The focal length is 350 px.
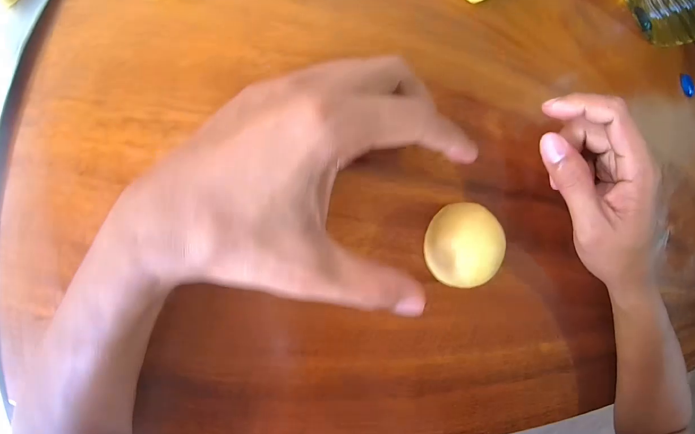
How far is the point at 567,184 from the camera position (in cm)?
16.9

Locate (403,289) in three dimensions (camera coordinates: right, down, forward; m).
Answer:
(0.024, 0.031, 0.146)

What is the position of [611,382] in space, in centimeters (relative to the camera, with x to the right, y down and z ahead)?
(25.8, 15.2, 23.8)

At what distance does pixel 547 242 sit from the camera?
0.222 m

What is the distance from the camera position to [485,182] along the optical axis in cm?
20.8

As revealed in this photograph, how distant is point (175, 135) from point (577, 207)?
22.4 cm

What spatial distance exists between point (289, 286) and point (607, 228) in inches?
6.70

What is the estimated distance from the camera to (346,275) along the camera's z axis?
0.135 meters

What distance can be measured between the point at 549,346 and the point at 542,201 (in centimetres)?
11.0

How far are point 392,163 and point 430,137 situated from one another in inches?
2.14

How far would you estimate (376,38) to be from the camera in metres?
0.186

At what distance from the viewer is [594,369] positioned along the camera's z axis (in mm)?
232

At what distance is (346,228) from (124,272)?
116mm

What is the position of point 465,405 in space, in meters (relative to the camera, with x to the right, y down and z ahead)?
(0.082, 0.129, 0.206)

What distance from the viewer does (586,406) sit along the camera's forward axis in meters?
0.232

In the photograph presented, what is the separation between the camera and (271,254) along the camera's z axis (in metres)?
0.123

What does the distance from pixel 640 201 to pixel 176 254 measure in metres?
0.229

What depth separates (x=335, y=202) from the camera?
7.39 inches
